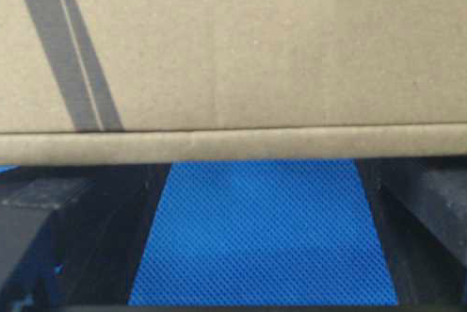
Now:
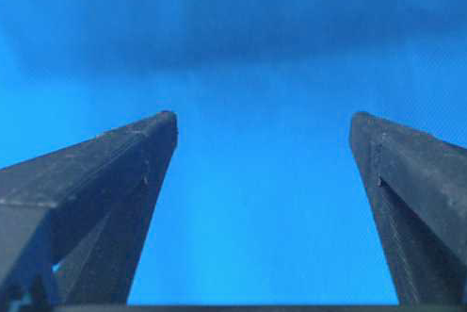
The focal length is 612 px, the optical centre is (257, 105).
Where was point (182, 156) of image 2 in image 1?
out of view
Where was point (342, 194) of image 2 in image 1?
out of view
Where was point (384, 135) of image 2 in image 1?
moved
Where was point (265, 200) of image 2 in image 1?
out of view
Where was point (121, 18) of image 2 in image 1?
hidden
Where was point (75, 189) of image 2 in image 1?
on the gripper
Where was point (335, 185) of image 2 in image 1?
out of view
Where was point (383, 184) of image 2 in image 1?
on the gripper
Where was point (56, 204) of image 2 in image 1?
on the gripper
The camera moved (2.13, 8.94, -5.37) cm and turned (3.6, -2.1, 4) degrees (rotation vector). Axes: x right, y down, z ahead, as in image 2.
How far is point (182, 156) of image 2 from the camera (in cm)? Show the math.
Match in image 1: out of view, so can't triangulate
Depth ~ 24.0 cm
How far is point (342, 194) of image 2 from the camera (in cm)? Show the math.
Match in image 1: out of view, so can't triangulate
Depth ~ 24.1 cm
